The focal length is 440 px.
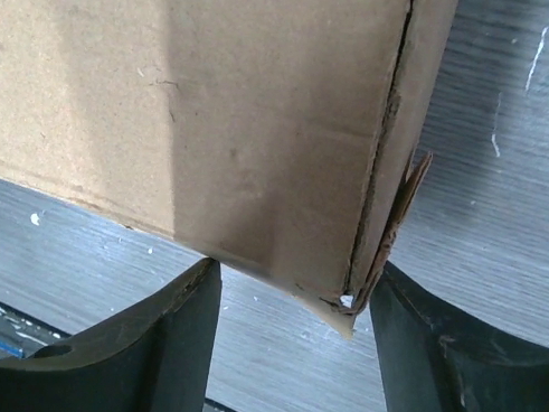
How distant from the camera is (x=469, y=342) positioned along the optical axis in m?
0.074

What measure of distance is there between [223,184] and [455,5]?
7.2cm

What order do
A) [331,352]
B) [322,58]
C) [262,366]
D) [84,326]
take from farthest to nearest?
[84,326] → [262,366] → [331,352] → [322,58]

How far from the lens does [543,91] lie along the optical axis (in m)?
0.118

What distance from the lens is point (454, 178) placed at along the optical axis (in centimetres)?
14.3

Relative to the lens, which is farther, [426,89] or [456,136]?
[456,136]

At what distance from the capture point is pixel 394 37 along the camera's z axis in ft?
0.298

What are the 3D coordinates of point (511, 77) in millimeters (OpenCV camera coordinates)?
(66, -36, 119)

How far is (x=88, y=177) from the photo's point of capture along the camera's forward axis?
142 mm

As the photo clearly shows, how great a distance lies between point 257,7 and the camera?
9.8cm

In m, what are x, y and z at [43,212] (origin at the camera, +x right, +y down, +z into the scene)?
(-0.130, 0.003, 0.252)

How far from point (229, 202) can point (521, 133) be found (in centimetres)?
8.8

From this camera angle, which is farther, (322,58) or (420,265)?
(420,265)

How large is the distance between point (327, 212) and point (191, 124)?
1.67 inches

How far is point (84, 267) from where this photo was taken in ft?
0.879

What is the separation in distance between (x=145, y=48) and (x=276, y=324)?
0.154 metres

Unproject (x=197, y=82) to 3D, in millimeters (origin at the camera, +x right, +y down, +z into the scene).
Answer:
(-19, -31, 111)

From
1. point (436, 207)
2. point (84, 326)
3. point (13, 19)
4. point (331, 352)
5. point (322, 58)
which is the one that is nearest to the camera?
point (322, 58)

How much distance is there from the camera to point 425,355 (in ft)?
0.258

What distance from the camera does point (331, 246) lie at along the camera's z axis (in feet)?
0.384

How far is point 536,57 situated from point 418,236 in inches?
2.82

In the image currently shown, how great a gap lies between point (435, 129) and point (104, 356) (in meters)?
0.113

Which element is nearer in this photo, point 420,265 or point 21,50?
point 21,50
